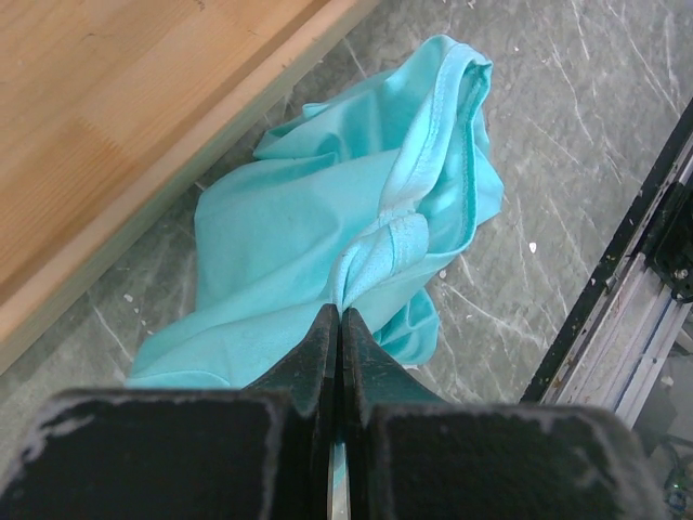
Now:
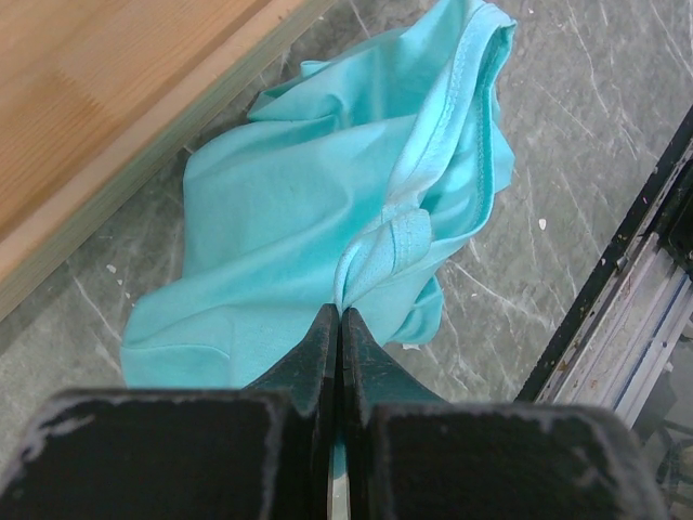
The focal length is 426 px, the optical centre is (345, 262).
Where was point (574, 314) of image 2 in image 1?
[566, 333]
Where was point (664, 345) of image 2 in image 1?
[654, 361]
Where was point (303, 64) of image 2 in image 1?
[305, 107]
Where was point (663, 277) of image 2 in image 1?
[651, 295]
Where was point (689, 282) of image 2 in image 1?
[675, 300]
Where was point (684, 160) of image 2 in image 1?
[668, 183]
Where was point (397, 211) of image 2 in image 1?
moved
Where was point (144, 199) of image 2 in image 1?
[159, 233]
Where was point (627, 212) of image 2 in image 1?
[614, 234]
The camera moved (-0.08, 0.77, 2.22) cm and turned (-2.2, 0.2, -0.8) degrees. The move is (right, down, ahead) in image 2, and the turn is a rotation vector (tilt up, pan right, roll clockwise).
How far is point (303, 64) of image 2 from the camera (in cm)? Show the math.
Same point in image 1: (305, 107)
Lens distortion: small
Corrected for the turn = (305, 107) rotated by (2.2, -0.2, 0.8) degrees = (305, 88)
Shift in y = 88 − 64 = 24 px
Pixels from centre = 88 − 262 = -174 px
Depth = (focal length × move down − pixels from centre × move ahead) / shift = (426 × 0.77 − (-174) × 2.22) / 24 = (328.02 − (-386.28)) / 24 = 714.3 / 24 = 29.8 cm
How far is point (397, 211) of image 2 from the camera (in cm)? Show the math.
Same point in image 1: it moved, so can't triangulate
Depth ≈ 15.9 cm
